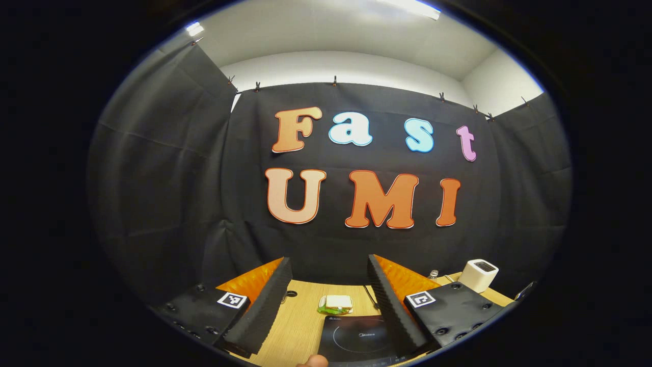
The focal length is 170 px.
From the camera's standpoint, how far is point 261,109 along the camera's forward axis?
0.88 meters

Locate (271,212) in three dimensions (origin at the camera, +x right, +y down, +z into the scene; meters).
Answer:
(-0.285, 0.160, 0.793)

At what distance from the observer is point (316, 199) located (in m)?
0.78

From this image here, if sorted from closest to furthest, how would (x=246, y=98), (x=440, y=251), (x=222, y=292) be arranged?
(x=222, y=292)
(x=440, y=251)
(x=246, y=98)

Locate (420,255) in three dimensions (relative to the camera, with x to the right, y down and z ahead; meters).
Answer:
(0.519, 0.437, 0.714)

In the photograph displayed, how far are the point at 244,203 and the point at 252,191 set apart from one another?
3.70 inches

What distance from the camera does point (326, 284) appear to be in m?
0.68

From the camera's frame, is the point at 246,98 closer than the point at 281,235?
No

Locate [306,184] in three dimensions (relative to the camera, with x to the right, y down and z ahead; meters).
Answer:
(-0.097, -0.007, 0.793)

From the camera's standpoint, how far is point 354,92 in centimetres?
86.2

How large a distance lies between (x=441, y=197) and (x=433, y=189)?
0.07 meters

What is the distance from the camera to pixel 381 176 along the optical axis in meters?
0.77

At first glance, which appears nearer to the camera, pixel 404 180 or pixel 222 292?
pixel 222 292

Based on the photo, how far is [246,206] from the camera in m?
0.81

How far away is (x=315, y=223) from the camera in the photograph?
768mm

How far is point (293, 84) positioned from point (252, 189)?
84.1 centimetres

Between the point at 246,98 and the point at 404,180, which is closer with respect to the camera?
the point at 404,180

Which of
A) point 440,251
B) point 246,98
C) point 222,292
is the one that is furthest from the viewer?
point 246,98

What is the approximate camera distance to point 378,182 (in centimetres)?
76.7

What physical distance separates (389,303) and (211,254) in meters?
0.84

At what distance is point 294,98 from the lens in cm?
87.9

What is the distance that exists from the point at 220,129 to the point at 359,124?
800 mm

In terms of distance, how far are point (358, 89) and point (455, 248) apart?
4.293ft
